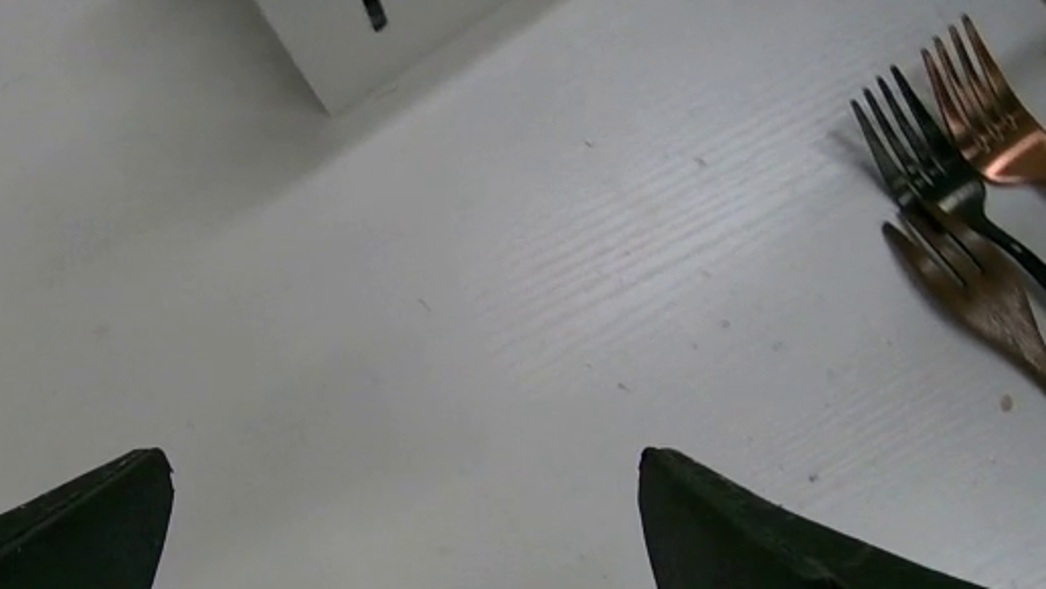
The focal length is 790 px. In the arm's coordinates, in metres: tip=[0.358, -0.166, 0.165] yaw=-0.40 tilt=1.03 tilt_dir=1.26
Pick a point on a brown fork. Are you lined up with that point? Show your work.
Brown fork: pixel (996, 130)
Going straight down, the gripper lands at: (475, 474)
Error right in the image ≈ 0.188 m
Error up in the image ≈ 0.118 m
Image right, in the arm's axes = (cos(yaw), sin(yaw)) = (cos(-0.40), sin(-0.40)) = (0.921, -0.389)
Image up, in the arm's axes = (-sin(yaw), cos(yaw)) = (0.389, 0.921)
Move = error right × image right + error up × image up = 0.188 × (0.921, -0.389) + 0.118 × (0.389, 0.921) = (0.219, 0.036) m
New position = tip + move = (0.358, -0.166) + (0.219, 0.036) = (0.577, -0.130) m
Distance to move = √(0.219² + 0.036²) = 0.222 m
Lined up (within 0.02 m)? 0.222 ≥ 0.02, so no
